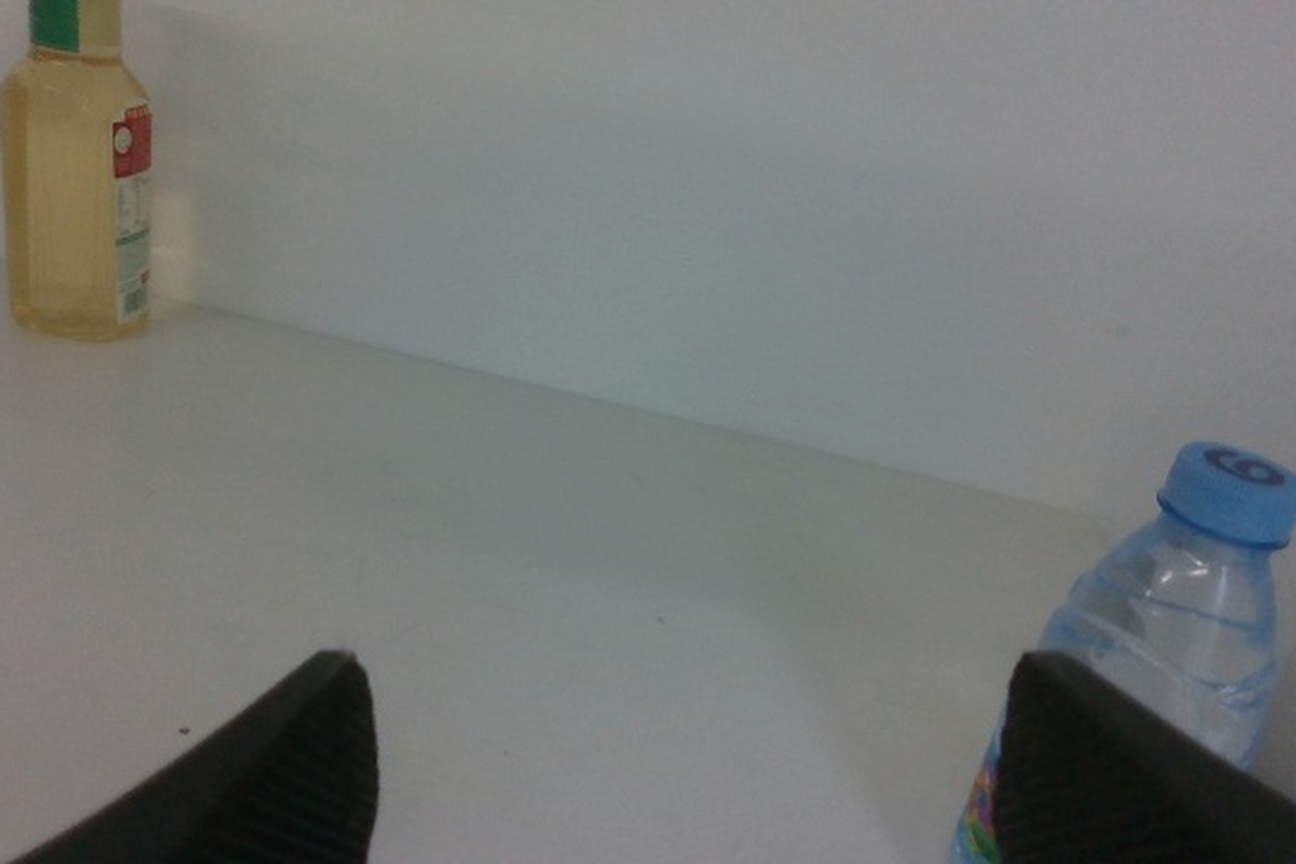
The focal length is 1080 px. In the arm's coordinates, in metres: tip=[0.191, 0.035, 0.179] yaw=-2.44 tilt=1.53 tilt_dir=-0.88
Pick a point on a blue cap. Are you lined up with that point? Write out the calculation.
Blue cap: pixel (1232, 493)
Going straight down, the gripper lands: below the picture
Gap right in the picture ≈ 0.136 m
Gap up in the picture ≈ 0.131 m
Picture right, in the arm's axes = (cos(yaw), sin(yaw)) = (cos(-2.44), sin(-2.44)) = (-0.764, -0.645)
Picture up, in the arm's axes = (-sin(yaw), cos(yaw)) = (0.645, -0.764)
Move = gap right × picture right + gap up × picture up = 0.136 × (-0.764, -0.645) + 0.131 × (0.645, -0.764) = (-0.019, -0.188) m
New position = tip + move = (0.191, 0.035) + (-0.019, -0.188) = (0.172, -0.153) m
Length of the move = √((-0.019)² + (-0.188)²) = 0.189 m
Lined up (within 0.02 m)? 0.189 ≥ 0.02, so no
